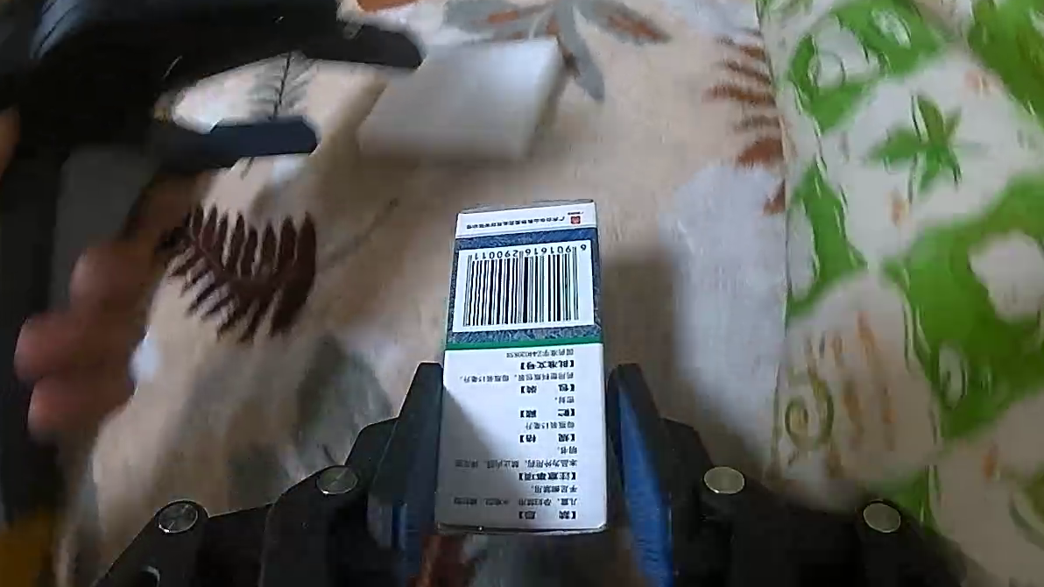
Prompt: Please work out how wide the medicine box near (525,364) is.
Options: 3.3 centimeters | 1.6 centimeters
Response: 3.3 centimeters

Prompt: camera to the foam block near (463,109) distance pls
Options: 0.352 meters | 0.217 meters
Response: 0.217 meters

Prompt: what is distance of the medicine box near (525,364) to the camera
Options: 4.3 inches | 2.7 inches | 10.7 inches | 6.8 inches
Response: 4.3 inches

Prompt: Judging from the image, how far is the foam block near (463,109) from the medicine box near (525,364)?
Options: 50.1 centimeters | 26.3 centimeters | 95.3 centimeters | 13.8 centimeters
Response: 13.8 centimeters

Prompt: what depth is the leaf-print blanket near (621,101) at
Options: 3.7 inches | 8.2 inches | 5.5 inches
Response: 8.2 inches

